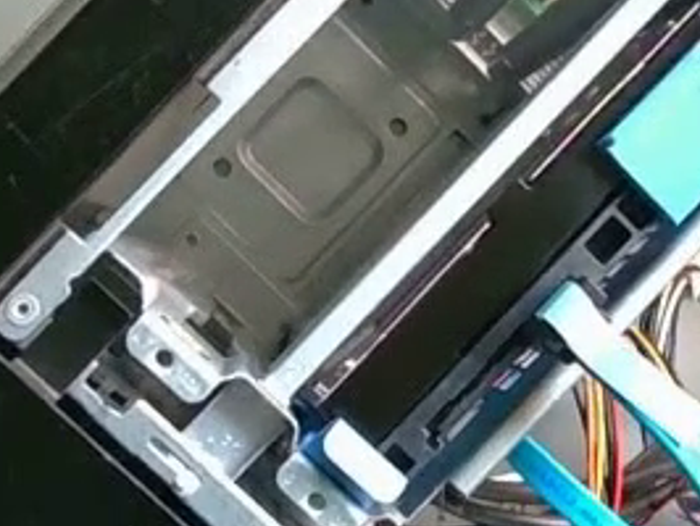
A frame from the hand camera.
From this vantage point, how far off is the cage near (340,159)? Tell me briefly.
Close to 13.3 in.
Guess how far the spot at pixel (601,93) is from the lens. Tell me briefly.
About 7.5 in from the camera.
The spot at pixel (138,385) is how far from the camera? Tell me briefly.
7.0 in.
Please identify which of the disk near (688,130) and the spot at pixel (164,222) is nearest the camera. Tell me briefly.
The disk near (688,130) is nearer.
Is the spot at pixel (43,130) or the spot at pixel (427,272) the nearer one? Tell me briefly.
Pretty sure it's the spot at pixel (43,130).
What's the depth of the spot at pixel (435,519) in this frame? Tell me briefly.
Around 11.0 in.
